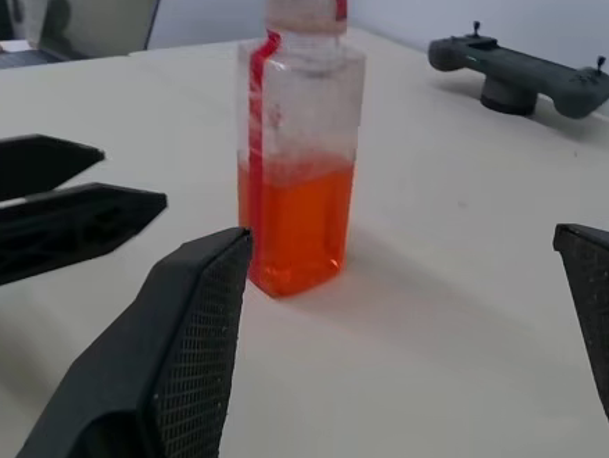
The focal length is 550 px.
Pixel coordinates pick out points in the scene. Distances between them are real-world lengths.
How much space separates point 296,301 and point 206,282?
0.23 m

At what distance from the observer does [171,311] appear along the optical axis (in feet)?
0.23

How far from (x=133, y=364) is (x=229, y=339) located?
2.5 centimetres

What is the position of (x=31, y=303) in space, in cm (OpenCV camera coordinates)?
(-13.9, 3.8, 29.3)

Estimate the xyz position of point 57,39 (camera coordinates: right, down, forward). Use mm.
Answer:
(-502, -387, 1125)

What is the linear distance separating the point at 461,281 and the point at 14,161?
0.821ft

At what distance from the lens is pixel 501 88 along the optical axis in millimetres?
593

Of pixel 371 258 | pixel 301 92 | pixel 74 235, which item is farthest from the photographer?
pixel 371 258

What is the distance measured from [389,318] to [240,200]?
0.10 m

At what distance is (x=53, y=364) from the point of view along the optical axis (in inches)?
10.26

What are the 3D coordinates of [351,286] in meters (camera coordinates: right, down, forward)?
(0.028, 0.033, 0.321)

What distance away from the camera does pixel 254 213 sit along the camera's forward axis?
29.0 cm

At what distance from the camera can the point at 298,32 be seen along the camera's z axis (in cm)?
25.6

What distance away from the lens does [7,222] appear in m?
0.20

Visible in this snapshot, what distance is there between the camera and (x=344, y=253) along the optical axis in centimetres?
33.1

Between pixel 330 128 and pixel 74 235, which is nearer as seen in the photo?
pixel 74 235

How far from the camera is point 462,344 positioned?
0.932ft

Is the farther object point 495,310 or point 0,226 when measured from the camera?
point 495,310

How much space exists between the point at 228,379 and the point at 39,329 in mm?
224

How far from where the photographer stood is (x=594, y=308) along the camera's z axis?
0.284ft

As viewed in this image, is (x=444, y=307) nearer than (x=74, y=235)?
No

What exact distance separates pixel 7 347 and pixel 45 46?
1.06 m

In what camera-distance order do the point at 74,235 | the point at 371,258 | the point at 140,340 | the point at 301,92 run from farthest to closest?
the point at 371,258
the point at 301,92
the point at 74,235
the point at 140,340
